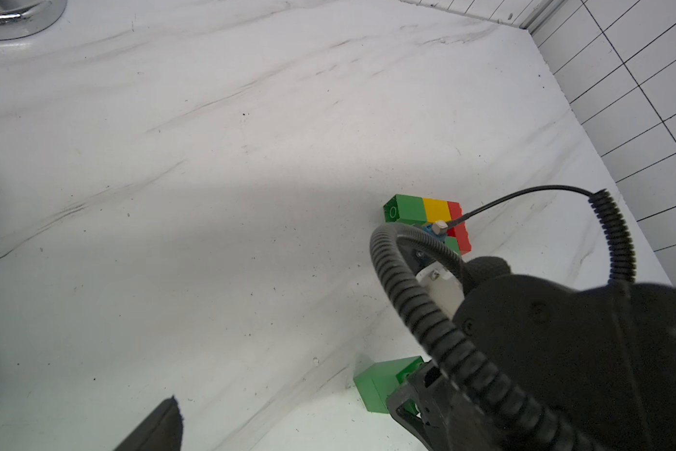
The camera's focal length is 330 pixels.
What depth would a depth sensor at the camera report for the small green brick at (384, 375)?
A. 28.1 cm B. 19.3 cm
A

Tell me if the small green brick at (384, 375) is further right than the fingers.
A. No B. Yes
B

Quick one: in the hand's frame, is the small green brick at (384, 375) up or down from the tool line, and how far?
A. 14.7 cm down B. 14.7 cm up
A

